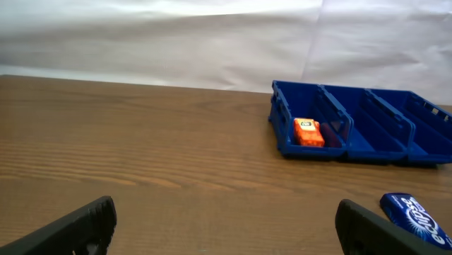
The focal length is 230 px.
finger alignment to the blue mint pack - Right by 0.219 m; down by 0.143 m
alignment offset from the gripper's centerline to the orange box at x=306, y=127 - Right by 0.128 m; down by 0.098 m
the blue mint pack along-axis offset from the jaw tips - 0.145 m
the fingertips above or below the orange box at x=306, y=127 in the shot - Below
